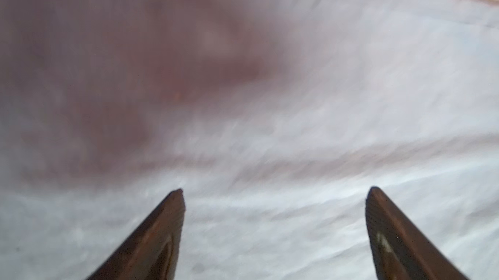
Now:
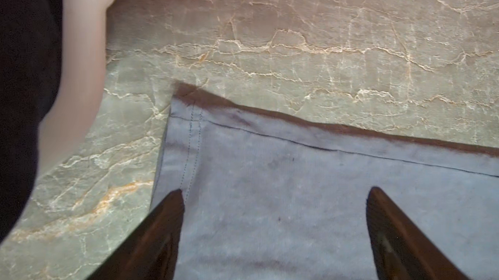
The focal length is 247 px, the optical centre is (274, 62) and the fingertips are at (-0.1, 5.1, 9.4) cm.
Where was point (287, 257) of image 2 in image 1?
[197, 148]
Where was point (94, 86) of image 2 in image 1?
out of view
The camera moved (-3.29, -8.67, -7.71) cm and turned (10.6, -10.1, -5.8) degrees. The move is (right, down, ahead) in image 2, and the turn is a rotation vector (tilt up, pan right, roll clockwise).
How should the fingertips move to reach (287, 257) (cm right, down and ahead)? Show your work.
Same point in image 1: (197, 148)
Lens distortion: small, but non-square pixels can throw off triangulation
Depth by eye: about 20.0 cm
Right of the camera: about 1.0 cm
Down from the camera: about 14.9 cm
From the fingertips = (right, down, depth) - fingertips = (1.0, 14.9, 20.0) - (-0.1, 5.1, 9.4) = (1.1, 9.8, 10.6) cm
Would the fingertips close on that exact spot? no
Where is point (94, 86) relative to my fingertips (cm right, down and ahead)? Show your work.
Same point in image 1: out of view, so can't triangulate
Depth by eye: about 9.2 cm
Right of the camera = (x - centre x) * depth / focal length = (94 - 274) * 9.2 / 247 = -6.7 cm
Down from the camera = (y - centre y) * depth / focal length = (86 - 62) * 9.2 / 247 = 0.9 cm
From the fingertips = (right, down, depth) - fingertips = (-6.7, 0.9, 9.2) - (-0.1, 5.1, 9.4) = (-6.6, -4.2, -0.2) cm
Would the fingertips close on that exact spot? no
